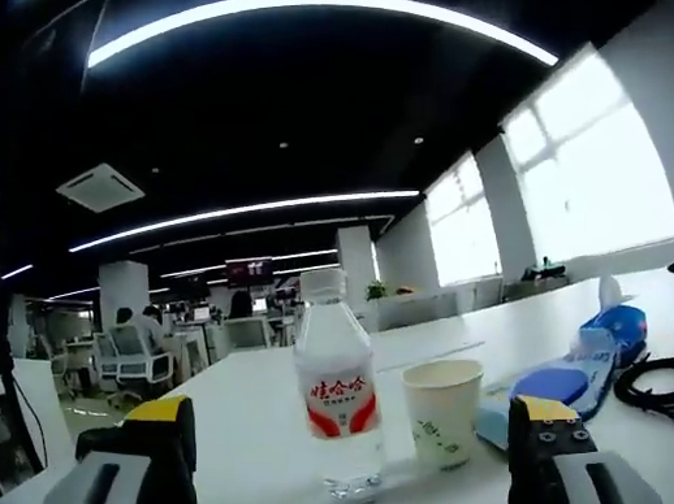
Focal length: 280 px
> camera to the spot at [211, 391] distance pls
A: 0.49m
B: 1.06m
A
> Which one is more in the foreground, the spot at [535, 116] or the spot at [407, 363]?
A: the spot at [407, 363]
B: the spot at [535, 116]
A
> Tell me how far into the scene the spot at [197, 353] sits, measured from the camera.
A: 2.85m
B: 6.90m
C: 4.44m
A
